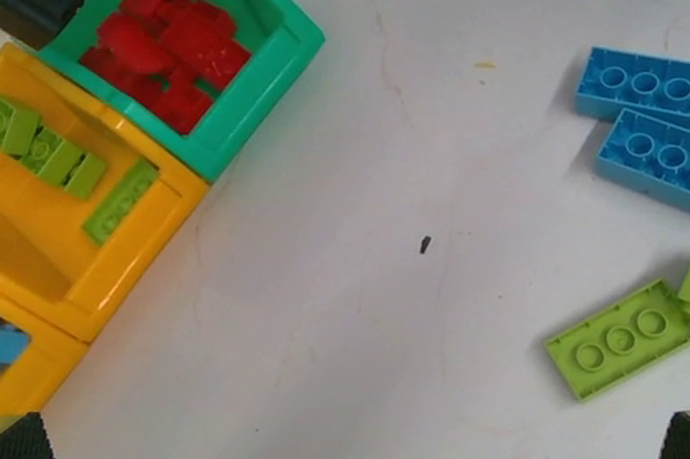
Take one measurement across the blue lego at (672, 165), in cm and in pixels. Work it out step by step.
Actual span ≈ 3.6 cm
Edges: (659, 198), (687, 130)
Apparent span = √((687 - 659)² + (198 - 130)²) = 74 px
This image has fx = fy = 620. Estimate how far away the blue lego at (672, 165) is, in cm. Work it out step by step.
Distance = focal length · actual span / apparent span = 620 · 3.6 / 74 = 30.2 cm
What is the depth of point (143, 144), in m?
0.36
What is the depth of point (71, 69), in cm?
38.6
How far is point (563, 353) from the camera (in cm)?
29.5
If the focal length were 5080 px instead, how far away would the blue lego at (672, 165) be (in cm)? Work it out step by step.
Distance = focal length · actual span / apparent span = 5080 · 3.6 / 74 = 247.1 cm
